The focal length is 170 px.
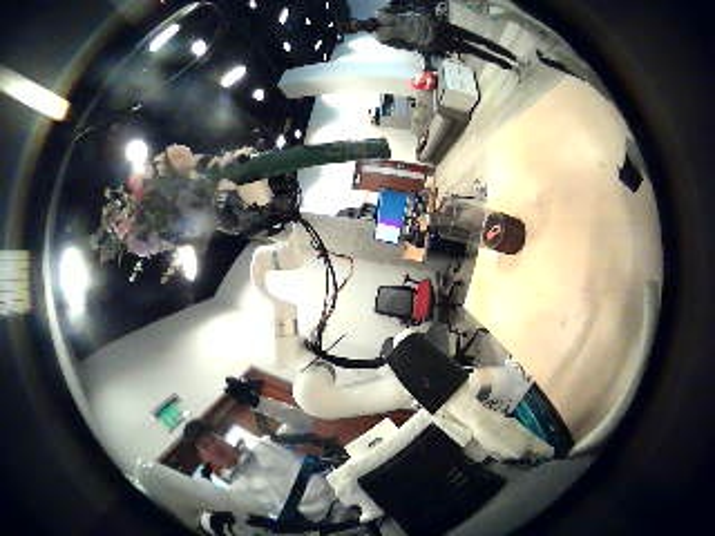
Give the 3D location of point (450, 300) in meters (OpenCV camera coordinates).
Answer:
(1.351, 0.499, 2.088)

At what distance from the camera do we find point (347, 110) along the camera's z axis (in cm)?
348.4

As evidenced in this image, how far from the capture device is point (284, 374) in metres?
1.378

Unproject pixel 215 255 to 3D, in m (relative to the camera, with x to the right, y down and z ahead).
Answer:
(-2.499, -0.154, 2.557)

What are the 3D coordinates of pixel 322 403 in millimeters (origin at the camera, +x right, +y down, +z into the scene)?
(-66, 318, 313)

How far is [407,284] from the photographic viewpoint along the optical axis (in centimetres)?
266.1

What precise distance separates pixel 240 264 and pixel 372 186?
337.8 centimetres

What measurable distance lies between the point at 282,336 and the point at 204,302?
9.153 ft

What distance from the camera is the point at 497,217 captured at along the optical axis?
362 millimetres

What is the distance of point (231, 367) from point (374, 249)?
2549 millimetres

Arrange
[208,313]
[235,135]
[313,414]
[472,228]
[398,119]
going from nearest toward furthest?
[313,414] → [472,228] → [208,313] → [235,135] → [398,119]

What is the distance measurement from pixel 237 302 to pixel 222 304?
278 millimetres

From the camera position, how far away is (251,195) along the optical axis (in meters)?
0.210

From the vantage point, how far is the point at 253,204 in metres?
0.209

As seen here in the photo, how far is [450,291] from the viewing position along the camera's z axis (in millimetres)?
2111

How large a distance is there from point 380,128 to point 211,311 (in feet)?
17.111

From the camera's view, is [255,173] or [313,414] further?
[313,414]

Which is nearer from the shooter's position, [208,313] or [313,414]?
[313,414]

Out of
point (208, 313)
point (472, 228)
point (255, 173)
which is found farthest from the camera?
point (208, 313)

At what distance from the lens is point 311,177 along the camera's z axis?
389.1 cm

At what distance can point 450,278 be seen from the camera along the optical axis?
2259 millimetres

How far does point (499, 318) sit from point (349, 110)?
5.277 m

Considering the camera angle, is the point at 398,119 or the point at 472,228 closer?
the point at 472,228
